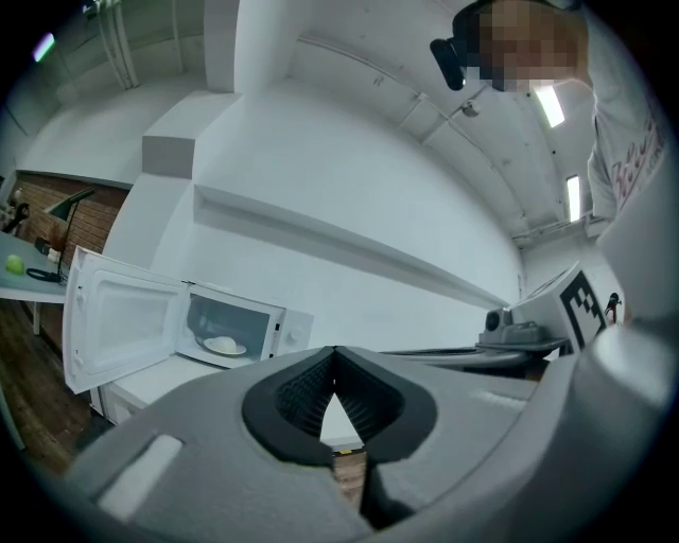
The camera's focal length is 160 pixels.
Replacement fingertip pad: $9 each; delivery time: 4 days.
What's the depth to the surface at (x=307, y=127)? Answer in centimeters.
93.9

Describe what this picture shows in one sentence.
A fisheye view over a grey gripper with black fingertips shows an open white microwave with a plate inside, a desk with a lamp to the left, and a person at the upper right.

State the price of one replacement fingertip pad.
$9

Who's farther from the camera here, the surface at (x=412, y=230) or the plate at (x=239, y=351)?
surface at (x=412, y=230)

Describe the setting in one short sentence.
It is an indoor room with white walls, ceiling lights and a wood-look floor.

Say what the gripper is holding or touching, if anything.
Nothing

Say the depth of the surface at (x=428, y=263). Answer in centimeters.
112.1

